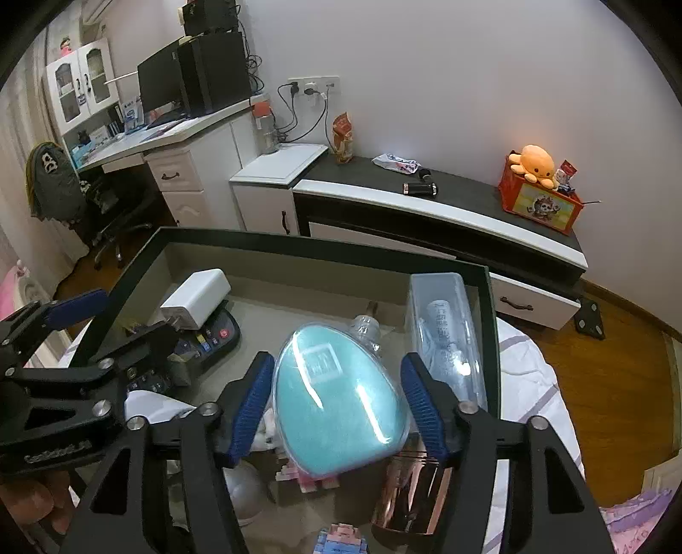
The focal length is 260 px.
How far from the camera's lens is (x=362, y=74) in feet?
2.600

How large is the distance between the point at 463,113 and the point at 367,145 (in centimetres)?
46.3

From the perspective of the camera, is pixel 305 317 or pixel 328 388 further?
pixel 305 317

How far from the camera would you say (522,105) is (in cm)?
62.1

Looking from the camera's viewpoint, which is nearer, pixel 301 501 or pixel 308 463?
pixel 308 463

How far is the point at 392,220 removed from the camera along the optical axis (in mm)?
888

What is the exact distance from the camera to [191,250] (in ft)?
0.708

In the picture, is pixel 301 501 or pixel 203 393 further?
pixel 203 393

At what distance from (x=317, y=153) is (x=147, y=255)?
1057mm

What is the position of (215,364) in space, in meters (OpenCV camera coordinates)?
(-0.092, 0.055, 0.180)

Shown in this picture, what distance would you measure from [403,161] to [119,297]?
3.690 feet

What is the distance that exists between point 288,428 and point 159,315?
0.197 meters

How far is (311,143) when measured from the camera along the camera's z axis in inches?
44.69

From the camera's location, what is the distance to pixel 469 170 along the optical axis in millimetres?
951

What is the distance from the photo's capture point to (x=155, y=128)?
0.954m

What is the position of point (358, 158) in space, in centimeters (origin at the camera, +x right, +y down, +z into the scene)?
(10.4, -60.1, 107.2)

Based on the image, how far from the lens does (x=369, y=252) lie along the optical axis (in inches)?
6.85

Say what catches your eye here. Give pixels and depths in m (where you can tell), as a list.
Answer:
- teal egg-shaped plastic case [337, 401]: 0.092 m
- shiny copper-coloured cylinder [409, 494]
- clear plastic rectangular container [443, 324]
